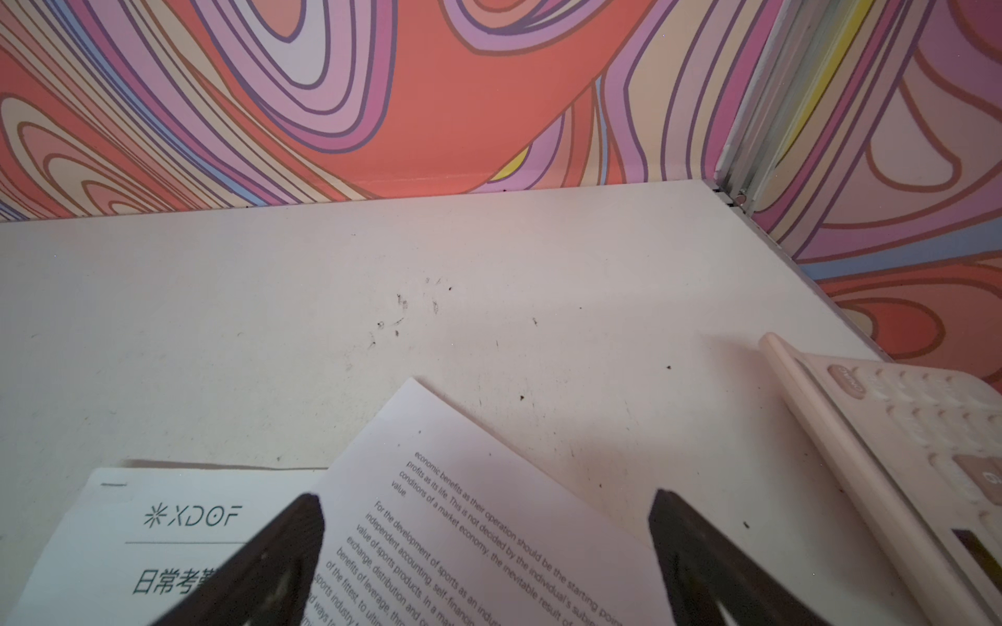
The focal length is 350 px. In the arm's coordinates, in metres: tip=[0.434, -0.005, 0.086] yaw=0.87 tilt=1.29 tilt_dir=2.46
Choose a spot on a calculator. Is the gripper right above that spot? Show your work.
Calculator: at (894, 433)
Going straight down, the gripper lands at: (487, 584)
Error right in the picture: about 0.180 m
Error up in the picture: about 0.043 m
Picture right, in the arm's axes = (cos(yaw), sin(yaw)) = (cos(0.87), sin(0.87)) = (0.645, 0.764)
Picture up, in the arm's axes = (-sin(yaw), cos(yaw)) = (-0.764, 0.645)
Move = error right * picture right + error up * picture up = 0.180 * (0.645, 0.764) + 0.043 * (-0.764, 0.645) = (0.083, 0.165) m
Goal = tip + move = (0.434, -0.005) + (0.083, 0.165) = (0.517, 0.160) m
Length of the move = sqrt(0.083^2 + 0.165^2) = 0.185 m
Lined up (within 0.02 m)? 0.185 >= 0.02, so no
